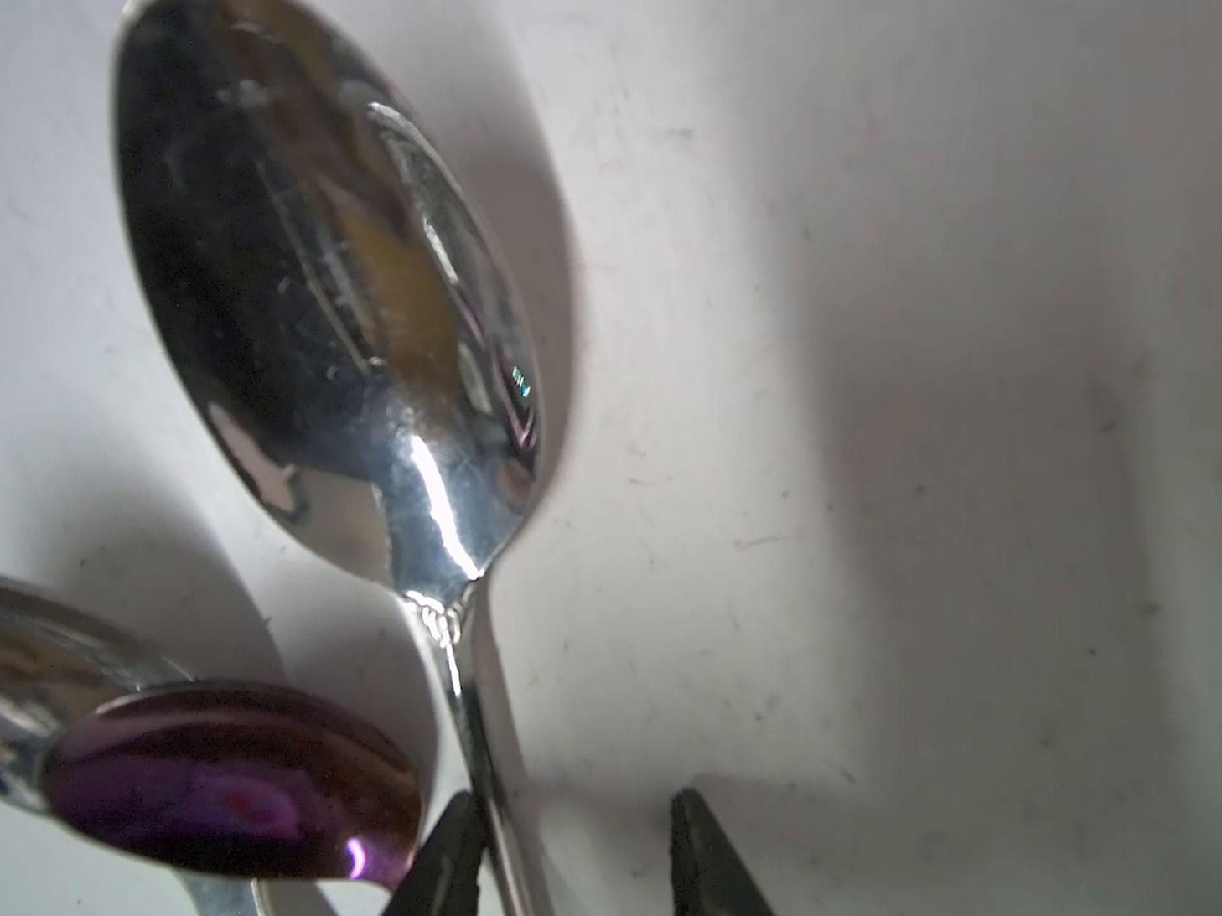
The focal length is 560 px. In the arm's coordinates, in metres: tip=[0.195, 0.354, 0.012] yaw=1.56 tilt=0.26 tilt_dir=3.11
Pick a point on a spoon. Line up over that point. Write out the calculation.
Spoon: pixel (318, 260)
Going straight down, the gripper lands at: (563, 821)
Gap right in the picture ≈ -0.029 m
Gap up in the picture ≈ 0.081 m
Picture right, in the arm's axes = (cos(yaw), sin(yaw)) = (cos(1.56), sin(1.56)) = (0.011, 1.000)
Picture up, in the arm's axes = (-sin(yaw), cos(yaw)) = (-1.000, 0.011)
Move = gap right · picture right + gap up · picture up = -0.029 · (0.011, 1.000) + 0.081 · (-1.000, 0.011) = (-0.081, -0.028) m
New position = tip + move = (0.195, 0.354) + (-0.081, -0.028) = (0.114, 0.326) m
Distance to move = √((-0.081)² + (-0.028)²) = 0.086 m
Already lined up (within 0.02 m)? 0.086 ≥ 0.02, so no
